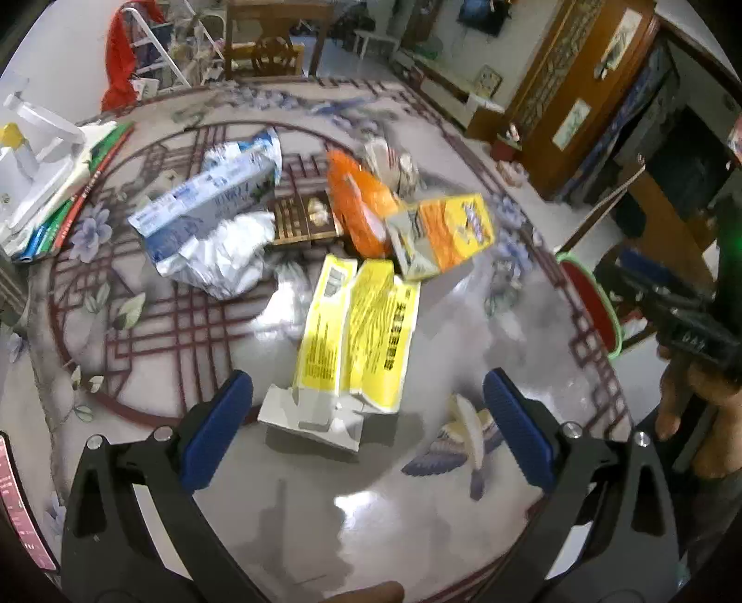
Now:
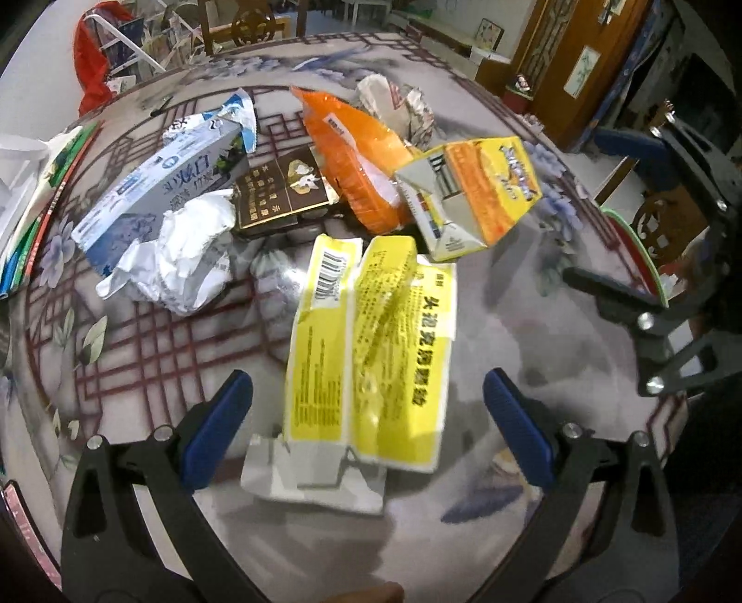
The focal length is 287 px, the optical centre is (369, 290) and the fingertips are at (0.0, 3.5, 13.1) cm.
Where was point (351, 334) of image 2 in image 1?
[346, 321]
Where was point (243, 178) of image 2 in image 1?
[273, 205]
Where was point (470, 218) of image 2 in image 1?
[431, 253]
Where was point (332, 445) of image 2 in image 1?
[328, 394]
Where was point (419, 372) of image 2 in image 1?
[390, 349]
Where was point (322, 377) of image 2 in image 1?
[324, 347]
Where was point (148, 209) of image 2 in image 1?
[199, 215]
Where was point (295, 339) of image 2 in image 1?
[308, 320]
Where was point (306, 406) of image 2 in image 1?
[312, 365]
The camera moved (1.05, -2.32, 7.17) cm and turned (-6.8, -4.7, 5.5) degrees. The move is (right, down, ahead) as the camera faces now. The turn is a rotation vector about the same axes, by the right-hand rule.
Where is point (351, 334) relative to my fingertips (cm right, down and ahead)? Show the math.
Same point in image 1: (346, 321)
Lens distortion: small
Corrected for the turn = (346, 321) rotated by (6.8, 4.7, -5.5) degrees = (371, 288)
Shift in y = 288 - 334 = -46 px
Pixels from centre = 288 - 290 = -2 px
Depth = (focal length * move down - pixels from centre * move ahead) / shift = (287 * (-2.32) - (-2) * 7.17) / (-46) = (-665.84 - (-14.34)) / (-46) = -651.5 / (-46) = 14.2 cm
Right of the camera = (x - centre x) * depth / focal length = (351 - 369) * 14.2 / 287 = -0.9 cm
Down from the camera = (y - centre y) * depth / focal length = (334 - 290) * 14.2 / 287 = 2.2 cm
Offset = (right, down, depth) - fingertips = (-0.9, 2.2, 14.2) - (0.0, 3.5, 13.1) = (-0.9, -1.3, 1.1) cm
Is that point where the fingertips would close? maybe
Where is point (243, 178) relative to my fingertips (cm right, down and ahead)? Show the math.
Same point in image 1: (273, 205)
Lens distortion: too large to triangulate
Depth ≈ 17.5 cm
Right of the camera ≈ -8.8 cm
Down from the camera ≈ -7.8 cm
Offset = (right, down, depth) - fingertips = (-8.8, -7.8, 17.5) - (0.0, 3.5, 13.1) = (-8.8, -11.3, 4.4) cm
Is that point where the fingertips would close? no
